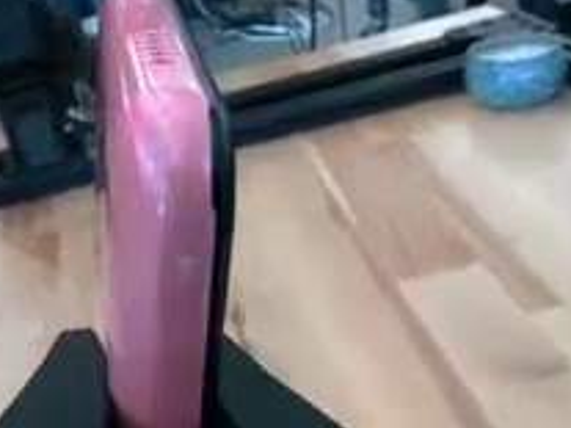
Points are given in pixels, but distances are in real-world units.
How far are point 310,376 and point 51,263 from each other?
0.700ft

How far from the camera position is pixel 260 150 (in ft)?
2.189

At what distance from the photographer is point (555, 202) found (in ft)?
1.746

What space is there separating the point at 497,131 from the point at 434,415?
288 mm

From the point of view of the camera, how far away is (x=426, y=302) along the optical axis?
461 mm

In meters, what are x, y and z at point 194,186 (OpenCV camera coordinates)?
(-0.007, -0.002, 0.069)

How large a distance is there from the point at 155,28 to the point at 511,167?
0.506 m

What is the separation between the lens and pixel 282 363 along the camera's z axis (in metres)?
0.430

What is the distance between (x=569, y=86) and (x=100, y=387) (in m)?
0.631

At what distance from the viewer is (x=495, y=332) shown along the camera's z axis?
0.431m

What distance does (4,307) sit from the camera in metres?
0.517

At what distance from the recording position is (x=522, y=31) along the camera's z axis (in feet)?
2.291

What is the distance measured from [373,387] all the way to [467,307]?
0.072 metres

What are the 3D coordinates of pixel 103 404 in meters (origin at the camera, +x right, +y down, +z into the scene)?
(-0.017, 0.017, 0.080)

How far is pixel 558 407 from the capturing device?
382mm

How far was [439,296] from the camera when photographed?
0.463 meters

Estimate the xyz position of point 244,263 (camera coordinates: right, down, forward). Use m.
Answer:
(-0.026, 0.028, 0.521)
